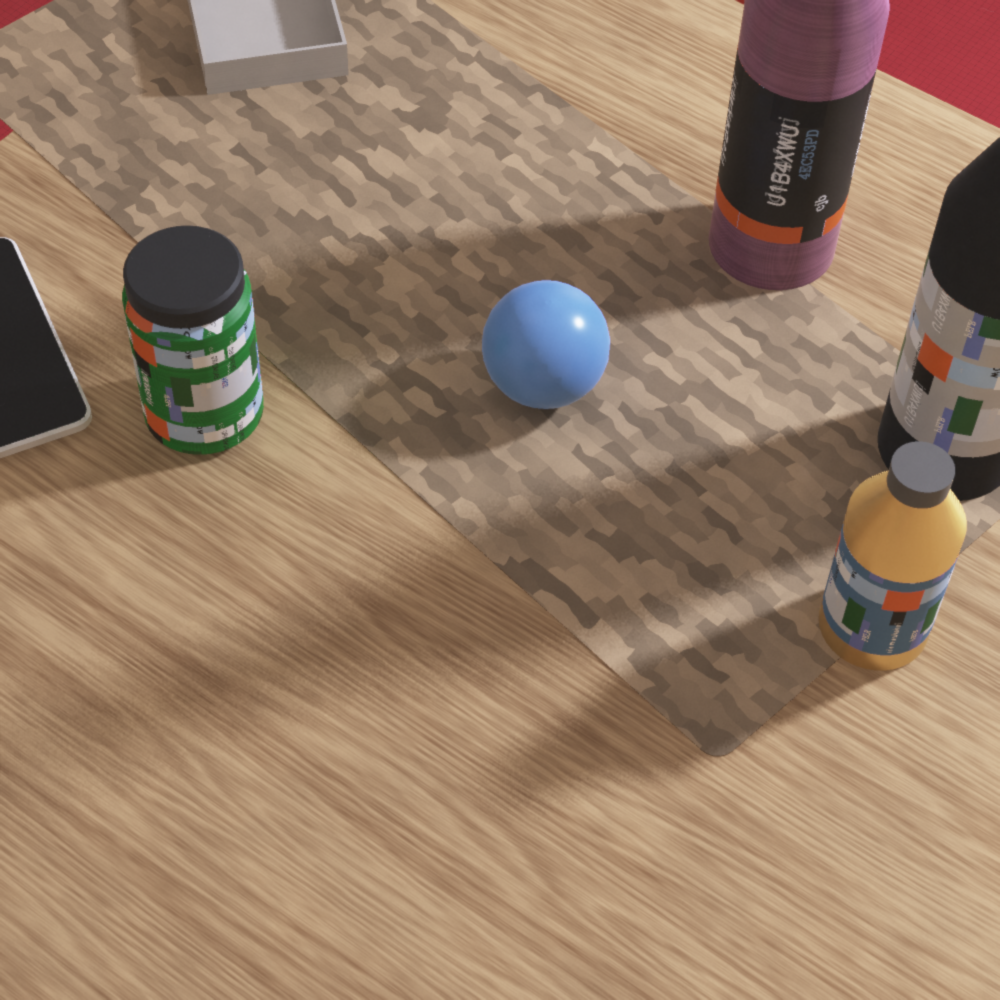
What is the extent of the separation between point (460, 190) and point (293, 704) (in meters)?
0.371

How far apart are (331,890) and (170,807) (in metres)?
0.092

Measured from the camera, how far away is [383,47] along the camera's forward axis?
1333 millimetres

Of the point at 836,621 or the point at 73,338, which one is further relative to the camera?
the point at 73,338

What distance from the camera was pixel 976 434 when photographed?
3.549 ft

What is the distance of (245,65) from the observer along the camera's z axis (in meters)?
1.291

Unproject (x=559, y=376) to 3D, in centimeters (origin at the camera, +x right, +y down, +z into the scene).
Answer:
(3.2, -6.7, 111.3)

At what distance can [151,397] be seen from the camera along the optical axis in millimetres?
1103

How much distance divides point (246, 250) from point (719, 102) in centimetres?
32.0

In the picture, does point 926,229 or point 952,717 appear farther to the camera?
point 926,229

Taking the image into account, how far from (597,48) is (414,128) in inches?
5.52

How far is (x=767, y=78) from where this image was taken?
109.5cm

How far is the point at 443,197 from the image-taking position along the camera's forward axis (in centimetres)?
125.6

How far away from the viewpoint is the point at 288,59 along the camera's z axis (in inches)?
50.98

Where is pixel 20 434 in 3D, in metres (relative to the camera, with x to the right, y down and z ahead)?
(-0.263, -0.036, 1.133)

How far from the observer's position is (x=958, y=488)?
44.12 inches

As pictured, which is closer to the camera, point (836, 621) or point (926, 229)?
point (836, 621)
